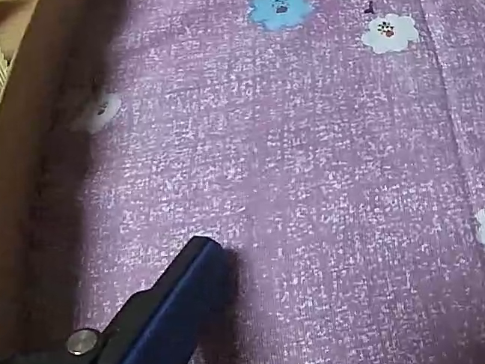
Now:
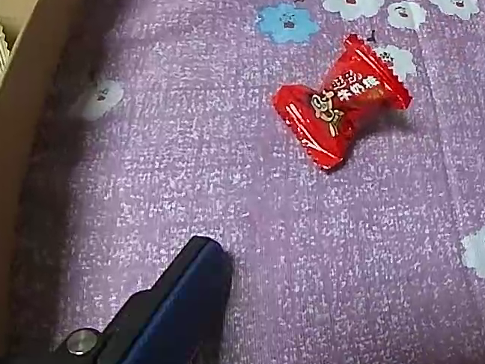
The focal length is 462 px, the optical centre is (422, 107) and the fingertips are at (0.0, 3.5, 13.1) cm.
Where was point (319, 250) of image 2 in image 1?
[318, 239]
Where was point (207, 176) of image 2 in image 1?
[202, 174]
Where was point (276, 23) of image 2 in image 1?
[269, 10]
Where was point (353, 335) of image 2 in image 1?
[356, 326]
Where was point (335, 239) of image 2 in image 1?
[334, 225]
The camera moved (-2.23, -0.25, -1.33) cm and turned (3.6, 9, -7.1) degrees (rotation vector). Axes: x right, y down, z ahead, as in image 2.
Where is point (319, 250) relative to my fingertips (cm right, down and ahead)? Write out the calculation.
Match in image 1: (318, 239)
Lens distortion: small
Corrected for the turn = (318, 239) rotated by (-3.6, -9, 7.1) degrees = (216, 259)
Shift in x = 216 - 319 = -103 px
Pixels from centre = 216 - 422 = -206 px
Depth = (focal length × move right - pixels from centre × move ahead) / shift = (462 × (-2.23) - (-206) × (-1.33)) / (-103) = (-1030.26 - 273.98) / (-103) = -1304.24 / (-103) = 12.7 cm
Right of the camera ≈ -3.0 cm
Down from the camera ≈ 4.1 cm
Offset = (right, down, depth) - fingertips = (-3.0, 4.1, 12.7) - (0.0, 3.5, 13.1) = (-3.0, 0.6, -0.4) cm
Between the fingers? maybe
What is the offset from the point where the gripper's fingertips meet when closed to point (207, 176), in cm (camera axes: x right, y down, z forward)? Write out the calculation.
Match in image 1: (202, 174)
Lens distortion: large, but it mostly cancels out here
Corrected for the turn = (202, 174) rotated by (-3.6, -9, 7.1) degrees = (93, 176)
Shift in x = 93 - 207 = -114 px
Pixels from centre = 93 - 422 = -329 px
Depth = (focal length × move right - pixels from centre × move ahead) / shift = (462 × (-2.23) - (-329) × (-1.33)) / (-114) = (-1030.26 - 437.57) / (-114) = -1467.83 / (-114) = 12.9 cm
Right of the camera ≈ -6.6 cm
Down from the camera ≈ 2.1 cm
Offset = (right, down, depth) - fingertips = (-6.6, 2.1, 12.9) - (0.0, 3.5, 13.1) = (-6.6, -1.4, -0.2) cm
Between the fingers? no
